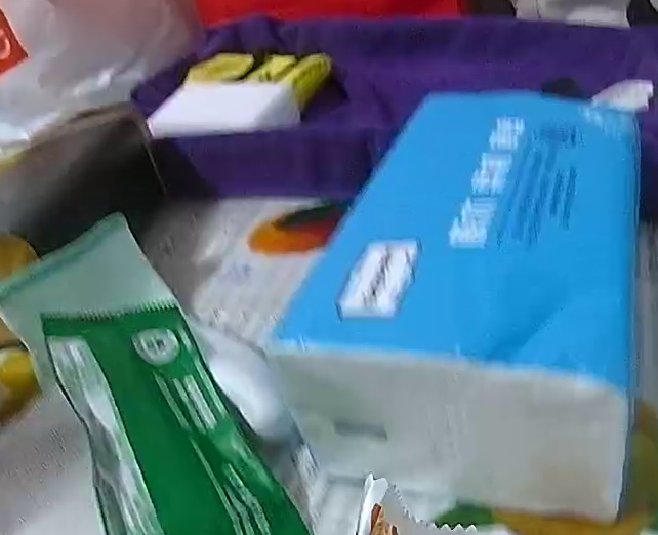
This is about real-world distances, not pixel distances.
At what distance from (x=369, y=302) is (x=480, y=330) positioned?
29mm

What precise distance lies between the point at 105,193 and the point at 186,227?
0.168ft

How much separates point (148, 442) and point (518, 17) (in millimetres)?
390

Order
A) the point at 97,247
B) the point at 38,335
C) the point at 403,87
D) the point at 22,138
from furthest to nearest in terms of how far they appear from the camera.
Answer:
the point at 22,138, the point at 403,87, the point at 97,247, the point at 38,335

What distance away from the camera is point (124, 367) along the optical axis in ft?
0.664

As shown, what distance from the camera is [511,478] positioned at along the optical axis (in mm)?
150

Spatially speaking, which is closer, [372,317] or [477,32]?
[372,317]

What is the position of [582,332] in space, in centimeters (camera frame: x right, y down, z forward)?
(5.6, 1.3, 13.2)

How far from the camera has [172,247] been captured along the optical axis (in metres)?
0.320

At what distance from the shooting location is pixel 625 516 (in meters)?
0.147

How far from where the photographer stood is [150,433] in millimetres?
179

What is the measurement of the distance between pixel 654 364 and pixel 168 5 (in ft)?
1.718

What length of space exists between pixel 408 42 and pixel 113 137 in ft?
0.796

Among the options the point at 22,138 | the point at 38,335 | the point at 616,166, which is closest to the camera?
the point at 616,166

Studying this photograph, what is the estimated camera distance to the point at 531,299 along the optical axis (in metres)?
0.142

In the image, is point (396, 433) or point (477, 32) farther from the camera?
point (477, 32)

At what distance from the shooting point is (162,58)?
0.550 metres

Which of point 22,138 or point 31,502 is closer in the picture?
point 31,502

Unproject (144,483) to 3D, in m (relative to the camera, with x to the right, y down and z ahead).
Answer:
(-0.052, 0.057, 0.162)

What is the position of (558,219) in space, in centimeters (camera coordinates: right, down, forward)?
(6.0, -1.5, 16.3)

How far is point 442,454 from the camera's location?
0.505 feet

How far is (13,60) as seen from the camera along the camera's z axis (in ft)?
1.648

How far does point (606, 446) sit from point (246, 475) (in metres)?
0.101
